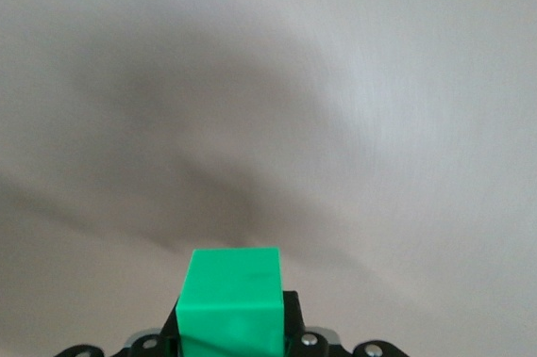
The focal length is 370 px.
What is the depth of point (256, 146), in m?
0.20
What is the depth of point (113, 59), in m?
0.19
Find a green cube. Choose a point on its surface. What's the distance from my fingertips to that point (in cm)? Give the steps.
Where the fingertips would meet: at (238, 310), depth ≈ 16.4 cm
Green cube: at (229, 305), depth ≈ 11.9 cm
Ahead = object depth - fingertip depth = 11.9 - 16.4 = -4.5 cm
Right of the fingertips ≈ 0.0 cm
Down from the fingertips ≈ -1.8 cm
Distance = √(ahead² + right² + down²) = √((-4.5)² + 0.0² + (-1.8)²) = 4.8 cm
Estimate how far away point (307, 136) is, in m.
0.19
